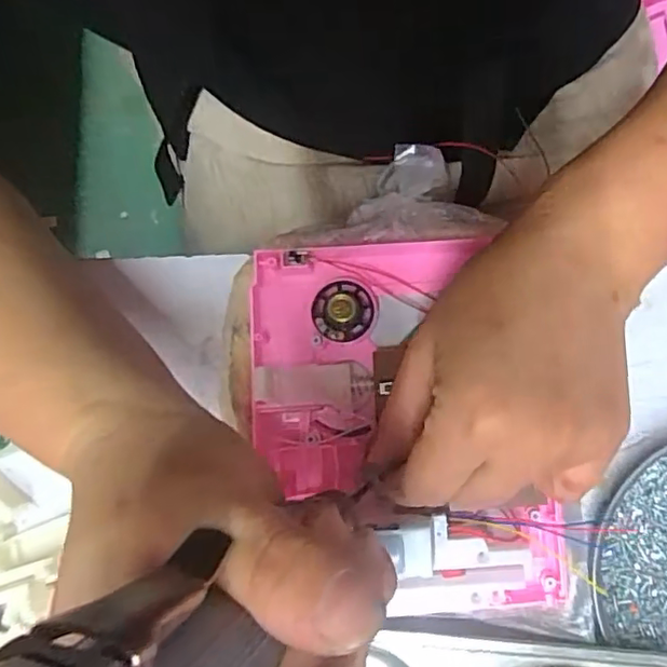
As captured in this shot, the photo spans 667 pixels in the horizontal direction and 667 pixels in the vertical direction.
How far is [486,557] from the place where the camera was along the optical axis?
0.808 feet

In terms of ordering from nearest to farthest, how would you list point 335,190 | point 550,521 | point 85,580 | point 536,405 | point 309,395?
1. point 85,580
2. point 536,405
3. point 550,521
4. point 309,395
5. point 335,190

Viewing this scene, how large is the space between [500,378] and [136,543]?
111 millimetres

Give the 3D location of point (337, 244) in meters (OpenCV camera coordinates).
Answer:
(0.004, -0.042, 0.297)

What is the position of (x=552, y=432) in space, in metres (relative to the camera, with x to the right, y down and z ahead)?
(0.072, 0.032, 0.192)

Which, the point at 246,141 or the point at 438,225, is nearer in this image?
the point at 438,225

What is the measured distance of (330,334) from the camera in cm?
28.7

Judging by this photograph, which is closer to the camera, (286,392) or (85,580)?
(85,580)

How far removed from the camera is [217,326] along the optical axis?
1.114ft

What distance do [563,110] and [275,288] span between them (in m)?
0.232

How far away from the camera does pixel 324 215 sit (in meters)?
0.407

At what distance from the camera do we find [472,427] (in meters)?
0.192

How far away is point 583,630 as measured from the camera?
0.824 ft

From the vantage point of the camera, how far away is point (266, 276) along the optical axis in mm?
297

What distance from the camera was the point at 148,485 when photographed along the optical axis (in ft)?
0.520

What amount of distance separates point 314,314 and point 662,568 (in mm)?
204

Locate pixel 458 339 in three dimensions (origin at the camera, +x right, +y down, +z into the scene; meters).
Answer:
(0.043, 0.002, 0.205)

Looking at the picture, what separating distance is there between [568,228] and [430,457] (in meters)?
0.096

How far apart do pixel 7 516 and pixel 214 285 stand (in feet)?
0.481

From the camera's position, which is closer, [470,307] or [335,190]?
[470,307]

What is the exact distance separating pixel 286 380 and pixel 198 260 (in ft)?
0.337

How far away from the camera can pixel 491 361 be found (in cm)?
19.5

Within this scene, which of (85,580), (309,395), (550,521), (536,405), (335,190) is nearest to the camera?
(85,580)
